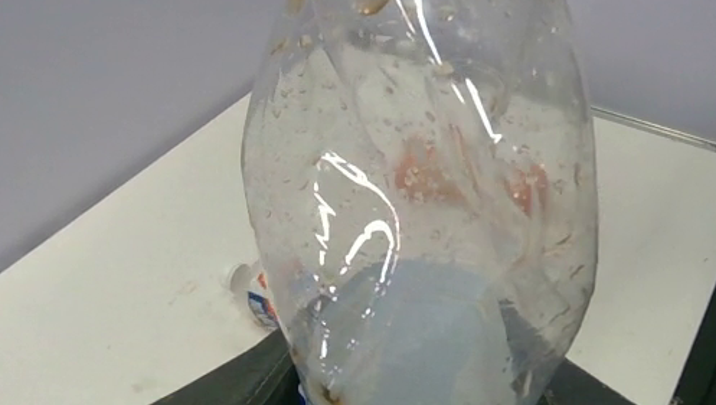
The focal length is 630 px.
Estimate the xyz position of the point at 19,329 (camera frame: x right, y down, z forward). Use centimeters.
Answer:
(-35.1, 13.4, 69.0)

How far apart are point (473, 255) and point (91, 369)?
64.8 cm

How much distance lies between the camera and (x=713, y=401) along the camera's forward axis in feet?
1.70

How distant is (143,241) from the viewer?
2.517ft

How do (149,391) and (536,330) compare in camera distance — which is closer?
(536,330)

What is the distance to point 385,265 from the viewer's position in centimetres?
8.0

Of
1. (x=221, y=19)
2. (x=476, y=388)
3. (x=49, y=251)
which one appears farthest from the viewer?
(x=221, y=19)

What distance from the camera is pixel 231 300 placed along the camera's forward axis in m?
0.68

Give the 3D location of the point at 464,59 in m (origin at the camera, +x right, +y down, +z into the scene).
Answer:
(0.013, -0.017, 0.075)

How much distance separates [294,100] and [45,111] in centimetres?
74.9

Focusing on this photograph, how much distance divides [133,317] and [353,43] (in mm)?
667

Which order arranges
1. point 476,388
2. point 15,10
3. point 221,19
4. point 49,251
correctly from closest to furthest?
point 476,388
point 15,10
point 49,251
point 221,19

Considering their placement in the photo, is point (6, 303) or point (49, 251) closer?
point (6, 303)

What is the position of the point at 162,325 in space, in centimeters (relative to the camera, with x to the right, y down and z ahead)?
(-20.1, 12.8, 67.1)

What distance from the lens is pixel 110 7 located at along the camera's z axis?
76.7cm

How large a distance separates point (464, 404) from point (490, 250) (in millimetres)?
20

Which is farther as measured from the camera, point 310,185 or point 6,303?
point 6,303

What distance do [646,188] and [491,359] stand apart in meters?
0.74

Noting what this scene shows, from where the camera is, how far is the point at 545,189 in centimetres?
7.8

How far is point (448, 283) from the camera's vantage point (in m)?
0.08

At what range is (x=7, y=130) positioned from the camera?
2.360 feet

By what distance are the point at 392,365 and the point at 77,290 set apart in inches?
28.27

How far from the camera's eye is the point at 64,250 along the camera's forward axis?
77.1cm
